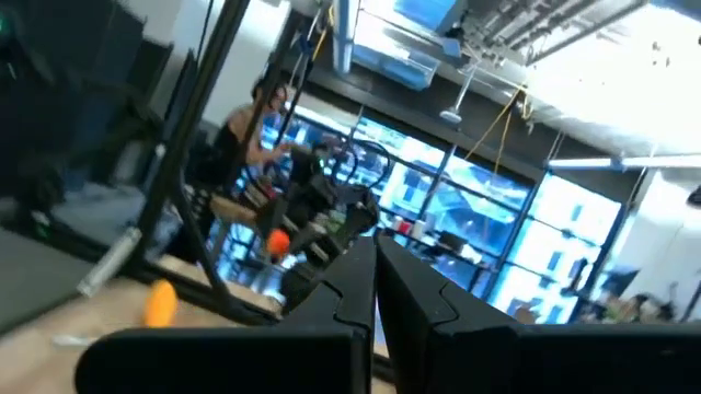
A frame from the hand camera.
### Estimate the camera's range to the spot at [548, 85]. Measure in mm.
3791

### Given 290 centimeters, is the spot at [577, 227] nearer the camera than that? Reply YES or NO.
NO.

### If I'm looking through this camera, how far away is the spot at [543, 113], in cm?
432.3

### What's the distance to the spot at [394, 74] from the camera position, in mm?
4370

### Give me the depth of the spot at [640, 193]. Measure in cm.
410.4

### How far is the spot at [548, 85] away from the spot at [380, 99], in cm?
187.4

